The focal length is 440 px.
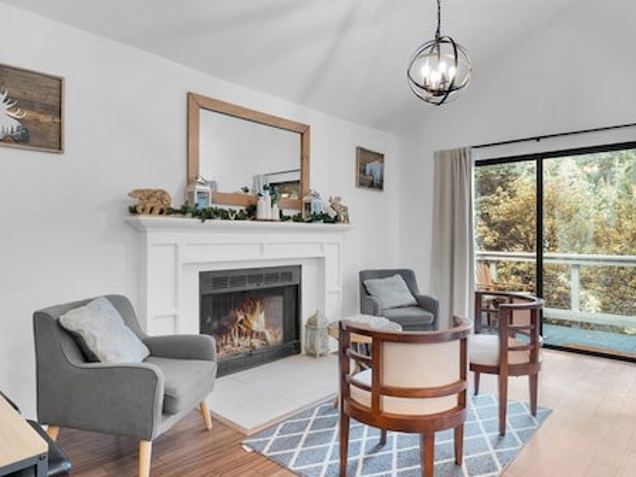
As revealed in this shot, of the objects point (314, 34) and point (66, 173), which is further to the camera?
point (314, 34)

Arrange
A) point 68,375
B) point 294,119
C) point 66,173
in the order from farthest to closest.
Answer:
point 294,119, point 66,173, point 68,375

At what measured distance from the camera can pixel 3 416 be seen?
4.38 ft

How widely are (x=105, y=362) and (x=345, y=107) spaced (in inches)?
138

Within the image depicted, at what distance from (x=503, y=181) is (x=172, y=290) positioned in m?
3.71

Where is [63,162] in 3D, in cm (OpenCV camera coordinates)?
(-161, -48, 283)

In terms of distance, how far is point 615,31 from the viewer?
410cm

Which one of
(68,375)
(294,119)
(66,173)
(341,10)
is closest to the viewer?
(68,375)

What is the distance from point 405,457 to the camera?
2397mm

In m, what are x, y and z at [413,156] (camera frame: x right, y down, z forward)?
(1.22, -1.04, 5.59)

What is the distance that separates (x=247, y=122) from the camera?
12.9 ft

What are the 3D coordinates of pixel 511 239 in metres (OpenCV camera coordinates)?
(2.16, 0.01, 4.90)

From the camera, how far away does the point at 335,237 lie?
465 cm

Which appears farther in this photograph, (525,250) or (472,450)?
(525,250)

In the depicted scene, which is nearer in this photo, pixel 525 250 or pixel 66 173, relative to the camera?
pixel 66 173

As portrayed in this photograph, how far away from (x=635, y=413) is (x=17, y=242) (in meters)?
4.11

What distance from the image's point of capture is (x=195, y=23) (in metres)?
3.12

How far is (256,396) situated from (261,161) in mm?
2024

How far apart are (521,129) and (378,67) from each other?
5.62ft

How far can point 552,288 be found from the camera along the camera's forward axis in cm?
463

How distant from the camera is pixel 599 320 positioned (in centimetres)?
437

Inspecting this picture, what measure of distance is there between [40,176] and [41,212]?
0.22 metres

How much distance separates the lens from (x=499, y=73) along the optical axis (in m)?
4.86
